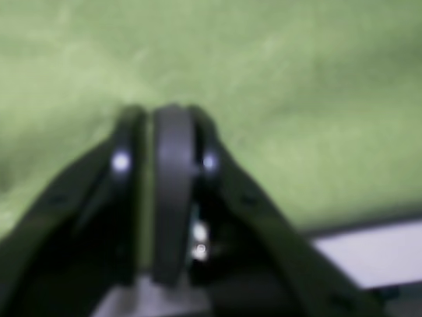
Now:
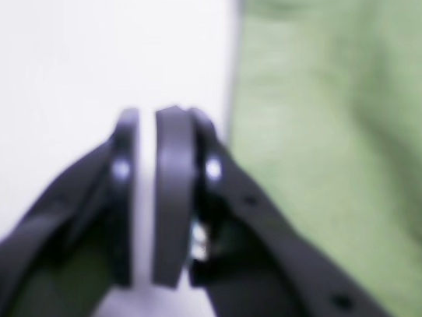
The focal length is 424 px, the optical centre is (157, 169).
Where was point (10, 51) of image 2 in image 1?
out of view
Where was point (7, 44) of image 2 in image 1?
out of view
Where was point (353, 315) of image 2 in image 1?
on the gripper
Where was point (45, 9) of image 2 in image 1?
out of view
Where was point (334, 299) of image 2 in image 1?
on the gripper
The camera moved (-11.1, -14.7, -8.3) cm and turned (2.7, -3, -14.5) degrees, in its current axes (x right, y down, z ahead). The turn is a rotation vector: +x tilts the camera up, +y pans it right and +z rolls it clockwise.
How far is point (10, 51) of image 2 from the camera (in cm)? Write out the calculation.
In image 1: out of view, so can't triangulate
Estimated depth ≈ 16.8 cm
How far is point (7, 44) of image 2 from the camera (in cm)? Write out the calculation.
In image 1: out of view, so can't triangulate
Estimated depth ≈ 16.7 cm
